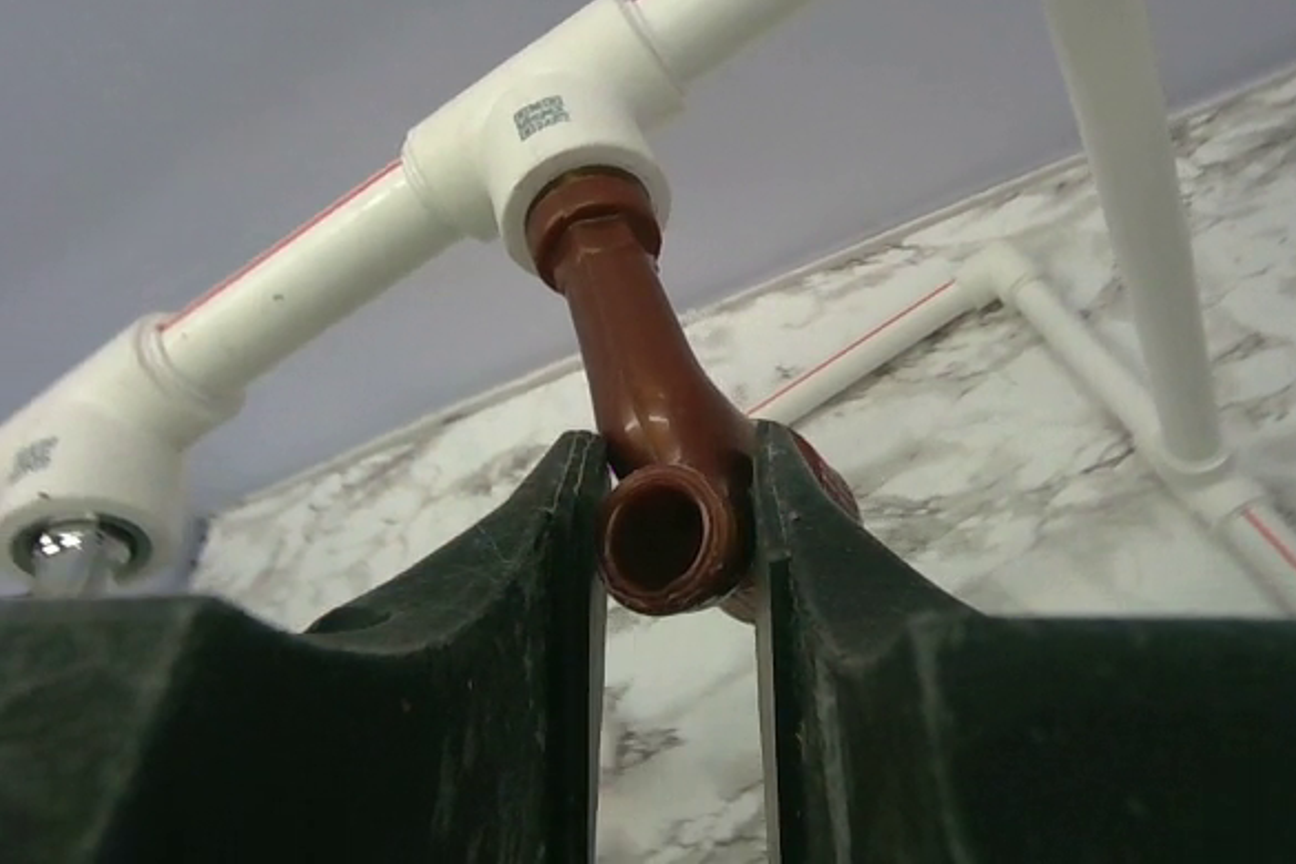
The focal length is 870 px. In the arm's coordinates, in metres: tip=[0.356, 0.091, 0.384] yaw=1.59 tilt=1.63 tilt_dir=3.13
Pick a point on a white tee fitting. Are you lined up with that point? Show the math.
White tee fitting: pixel (96, 448)
Where the gripper would land, going straight down: (677, 452)
Offset right in the picture ~ -0.142 m
Offset up in the picture ~ 0.032 m
Picture right, in the arm's axes = (cos(yaw), sin(yaw)) = (cos(1.59), sin(1.59)) = (-0.019, 1.000)
Picture up, in the arm's axes = (-sin(yaw), cos(yaw)) = (-1.000, -0.019)
Move = offset right * picture right + offset up * picture up = -0.142 * (-0.019, 1.000) + 0.032 * (-1.000, -0.019) = (-0.029, -0.143) m
New position = tip + move = (0.356, 0.091) + (-0.029, -0.143) = (0.327, -0.052) m
Length of the move = sqrt((-0.029)**2 + (-0.143)**2) = 0.146 m
Lined up (within 0.02 m)? 0.146 >= 0.02, so no
